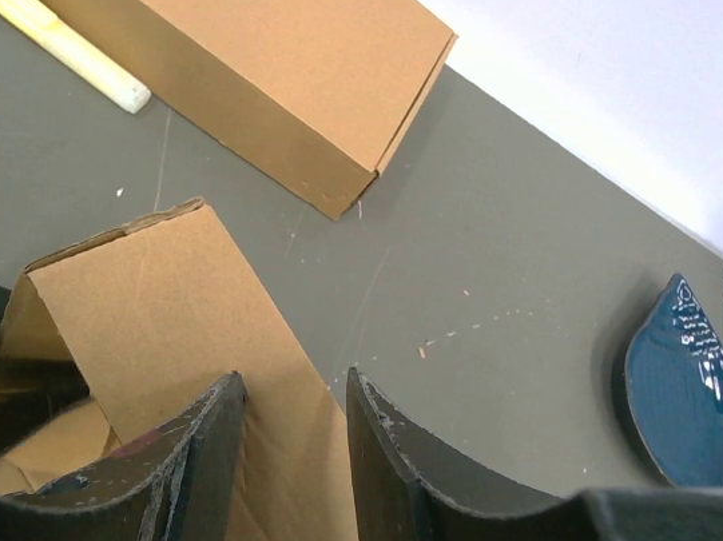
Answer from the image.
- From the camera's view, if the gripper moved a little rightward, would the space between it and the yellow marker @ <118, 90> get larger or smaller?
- larger
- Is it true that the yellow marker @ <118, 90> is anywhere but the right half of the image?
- yes
